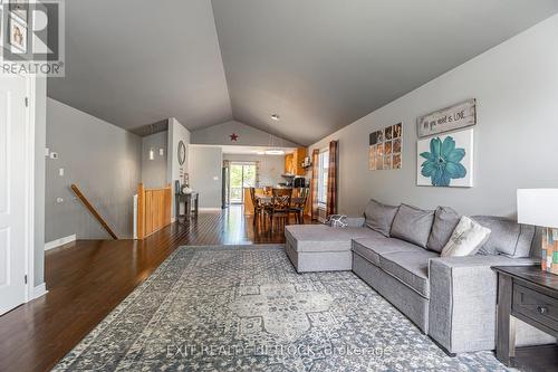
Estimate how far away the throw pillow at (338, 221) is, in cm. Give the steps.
Edge pixels: (326, 222), (347, 223)
Physical size ≈ 32.9 cm
Apparent size = √((347 − 326)² + (223 − 222)²) = 21 px
Focal length ≈ 260 px
Distance = focal length × physical size / apparent size = 260 × 32.9 / 21 = 407.3 cm
